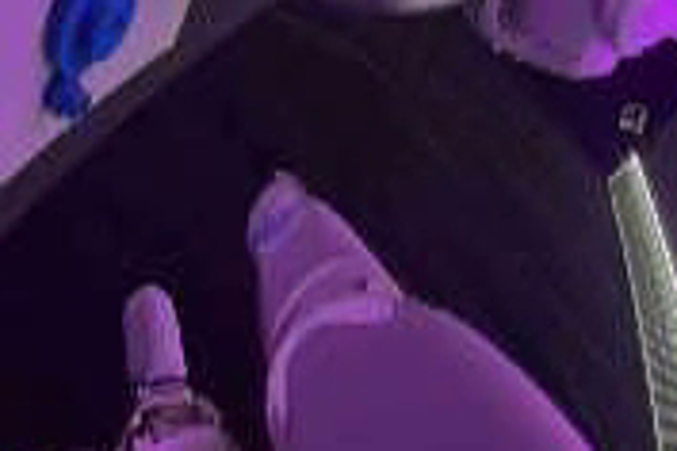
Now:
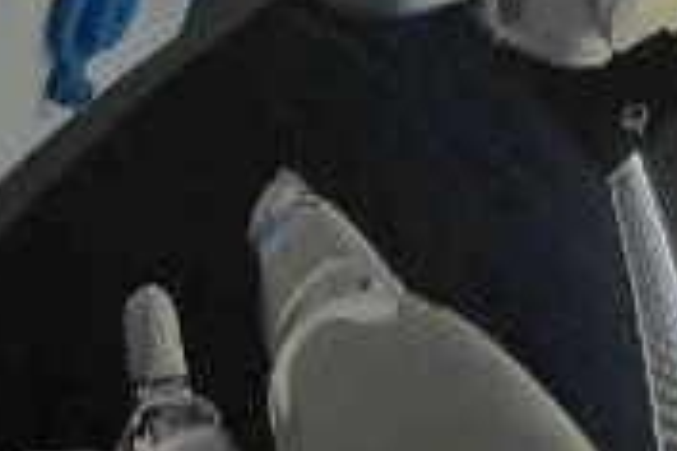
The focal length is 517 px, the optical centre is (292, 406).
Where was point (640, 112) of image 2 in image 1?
[638, 113]
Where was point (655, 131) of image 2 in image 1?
[654, 133]
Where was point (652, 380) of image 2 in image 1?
[651, 381]
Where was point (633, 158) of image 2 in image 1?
[631, 161]
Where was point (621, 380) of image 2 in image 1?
[620, 382]
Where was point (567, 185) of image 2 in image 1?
[566, 189]
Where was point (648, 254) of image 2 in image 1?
[648, 258]
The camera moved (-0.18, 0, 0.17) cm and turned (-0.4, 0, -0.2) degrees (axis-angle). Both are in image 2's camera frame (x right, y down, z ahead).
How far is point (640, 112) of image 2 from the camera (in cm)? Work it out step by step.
Match in image 1: (638, 113)
Lens distortion: too large to triangulate
Estimated depth ≈ 206.7 cm
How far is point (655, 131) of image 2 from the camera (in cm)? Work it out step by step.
Match in image 1: (654, 133)
Lens distortion: too large to triangulate
Estimated depth ≈ 212.7 cm
